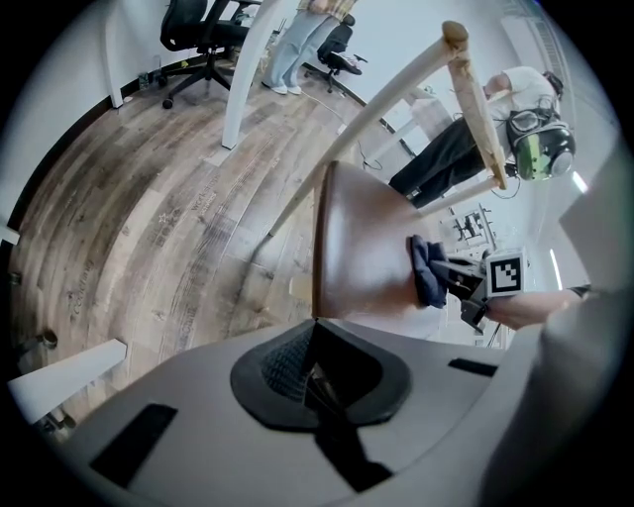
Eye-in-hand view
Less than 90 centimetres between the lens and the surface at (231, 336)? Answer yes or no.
Yes.

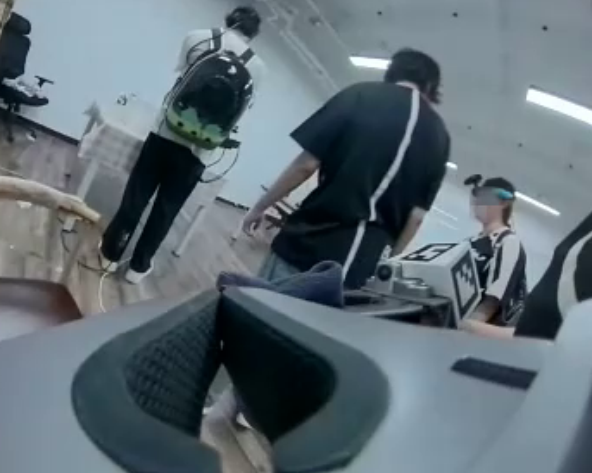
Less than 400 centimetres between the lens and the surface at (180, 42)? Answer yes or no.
Yes.

